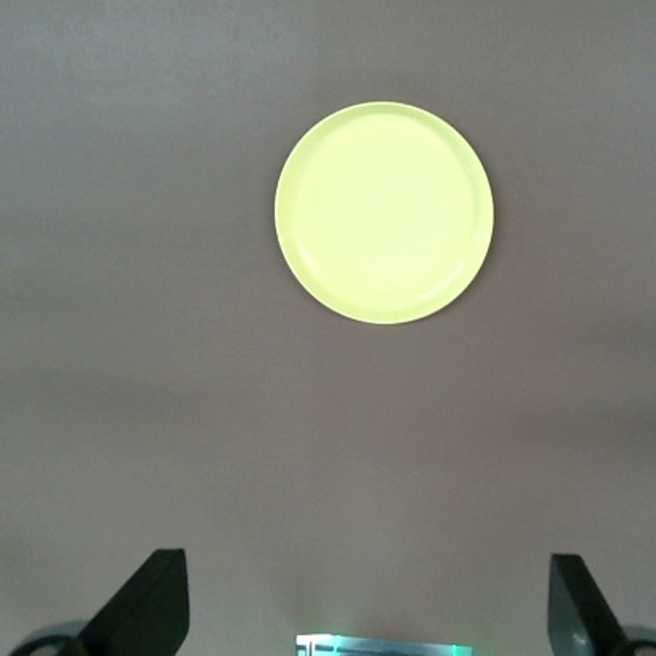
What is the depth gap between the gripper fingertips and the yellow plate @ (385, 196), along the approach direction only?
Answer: about 15.1 in
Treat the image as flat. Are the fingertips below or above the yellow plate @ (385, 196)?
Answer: below
